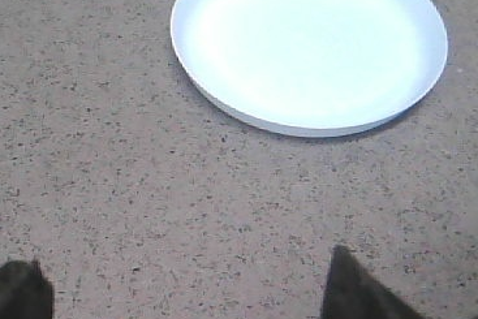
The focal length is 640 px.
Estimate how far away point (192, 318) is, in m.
0.32
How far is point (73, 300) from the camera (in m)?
0.33
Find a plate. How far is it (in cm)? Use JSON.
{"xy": [306, 41], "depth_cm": 44.4}
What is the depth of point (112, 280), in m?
0.34
